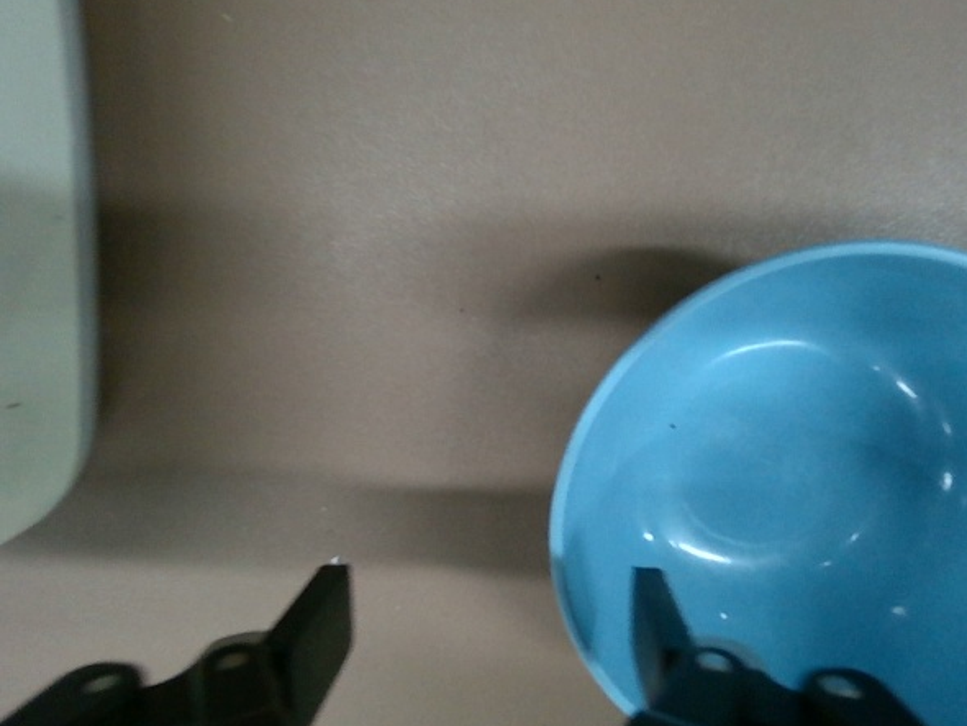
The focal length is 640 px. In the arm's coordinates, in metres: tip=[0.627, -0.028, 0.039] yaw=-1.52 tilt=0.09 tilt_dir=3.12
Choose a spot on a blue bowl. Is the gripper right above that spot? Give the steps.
Blue bowl: at (817, 444)
Going straight down, the gripper lands at: (498, 548)
Gap right in the picture ≈ 0.096 m
Gap up in the picture ≈ 0.036 m
Picture right, in the arm's axes = (cos(yaw), sin(yaw)) = (cos(-1.52), sin(-1.52)) = (0.051, -0.999)
Picture up, in the arm's axes = (-sin(yaw), cos(yaw)) = (0.999, 0.051)
Move = gap right * picture right + gap up * picture up = 0.096 * (0.051, -0.999) + 0.036 * (0.999, 0.051) = (0.041, -0.094) m
New position = tip + move = (0.627, -0.028) + (0.041, -0.094) = (0.668, -0.122) m
Distance to move = sqrt(0.041^2 + (-0.094)^2) = 0.103 m
Lined up (within 0.02 m)? 0.103 >= 0.02, so no
